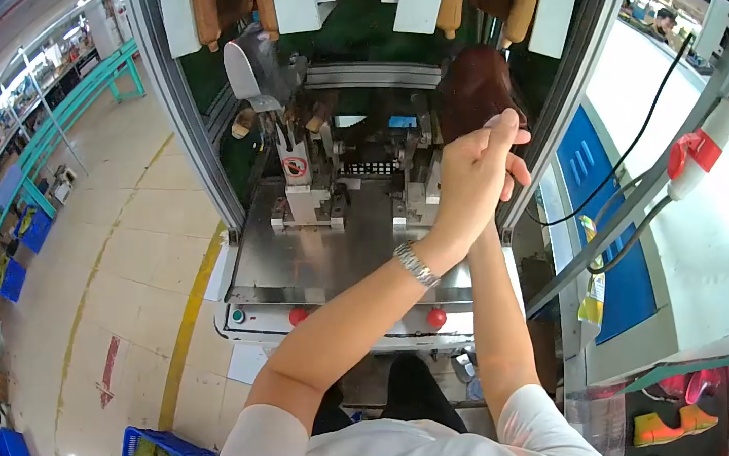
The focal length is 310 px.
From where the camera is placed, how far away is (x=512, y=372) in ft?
1.181

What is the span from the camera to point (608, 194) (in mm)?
659

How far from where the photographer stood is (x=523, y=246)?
172.3cm

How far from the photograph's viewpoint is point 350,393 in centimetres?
119.7

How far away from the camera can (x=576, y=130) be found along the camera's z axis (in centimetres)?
89.1

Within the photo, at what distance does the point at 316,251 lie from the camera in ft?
2.722

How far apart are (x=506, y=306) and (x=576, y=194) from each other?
697mm

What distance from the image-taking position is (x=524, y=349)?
377 millimetres

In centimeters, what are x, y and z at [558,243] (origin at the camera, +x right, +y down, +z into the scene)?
(62.2, 4.0, 86.9)

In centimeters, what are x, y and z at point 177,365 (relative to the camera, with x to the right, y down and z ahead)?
(-105.9, 71.7, 137.7)

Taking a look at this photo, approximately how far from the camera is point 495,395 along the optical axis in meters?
0.353

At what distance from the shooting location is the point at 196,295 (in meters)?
1.594

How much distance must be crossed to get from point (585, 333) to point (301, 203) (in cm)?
86.0

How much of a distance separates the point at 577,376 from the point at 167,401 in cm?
188.6

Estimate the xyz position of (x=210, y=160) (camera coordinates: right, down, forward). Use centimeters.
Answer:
(-32.9, -14.7, 59.6)

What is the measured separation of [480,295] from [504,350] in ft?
0.302
